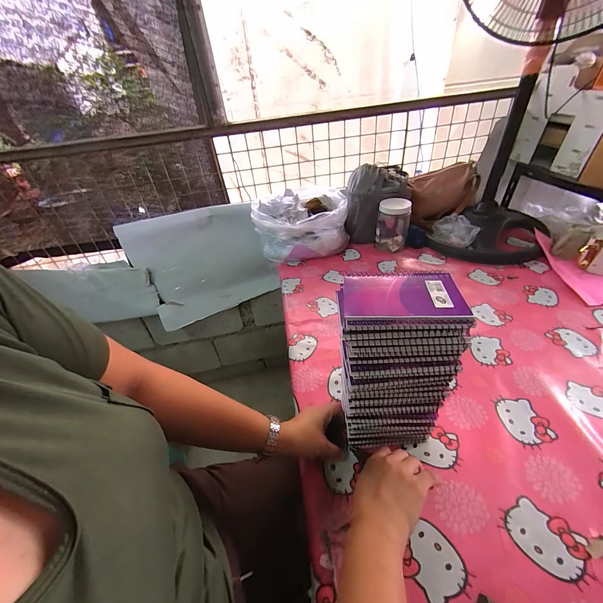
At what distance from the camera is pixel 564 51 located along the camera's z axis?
0.84 m

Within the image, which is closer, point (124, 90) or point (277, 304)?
point (124, 90)

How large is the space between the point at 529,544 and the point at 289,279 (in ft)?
2.35

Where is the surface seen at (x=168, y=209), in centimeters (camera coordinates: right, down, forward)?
(-47.3, -32.8, 97.6)

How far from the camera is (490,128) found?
1000 mm

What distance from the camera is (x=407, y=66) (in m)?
1.57

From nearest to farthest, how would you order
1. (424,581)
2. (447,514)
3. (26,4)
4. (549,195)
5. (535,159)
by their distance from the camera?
(424,581) < (447,514) < (26,4) < (535,159) < (549,195)

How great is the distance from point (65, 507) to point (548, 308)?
35.85 inches

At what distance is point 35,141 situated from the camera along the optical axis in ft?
2.60

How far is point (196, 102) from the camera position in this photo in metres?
0.98

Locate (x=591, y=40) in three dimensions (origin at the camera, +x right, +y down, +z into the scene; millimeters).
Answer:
(862, -776, 815)

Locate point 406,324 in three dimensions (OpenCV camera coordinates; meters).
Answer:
(0.110, 0.024, 0.289)

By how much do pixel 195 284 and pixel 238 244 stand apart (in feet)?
0.79

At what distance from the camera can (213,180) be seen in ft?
3.42

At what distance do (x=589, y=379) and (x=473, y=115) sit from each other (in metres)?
0.93

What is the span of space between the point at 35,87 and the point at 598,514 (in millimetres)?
1477

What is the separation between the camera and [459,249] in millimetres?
887

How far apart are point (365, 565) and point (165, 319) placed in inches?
41.58

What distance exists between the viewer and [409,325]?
290 millimetres

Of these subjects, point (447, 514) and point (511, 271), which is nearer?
point (447, 514)

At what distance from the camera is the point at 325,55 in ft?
4.84

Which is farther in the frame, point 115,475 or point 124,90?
point 124,90

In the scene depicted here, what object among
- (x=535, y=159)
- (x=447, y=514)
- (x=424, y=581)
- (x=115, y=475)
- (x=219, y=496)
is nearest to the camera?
(x=115, y=475)
